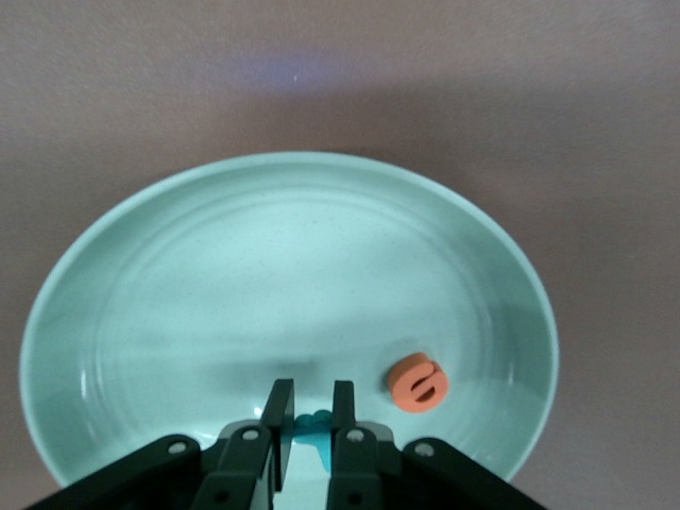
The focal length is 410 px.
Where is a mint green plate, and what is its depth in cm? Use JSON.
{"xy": [312, 268], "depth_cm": 15.9}
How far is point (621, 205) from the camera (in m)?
0.166
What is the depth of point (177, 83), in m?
0.134
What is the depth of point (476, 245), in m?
0.151
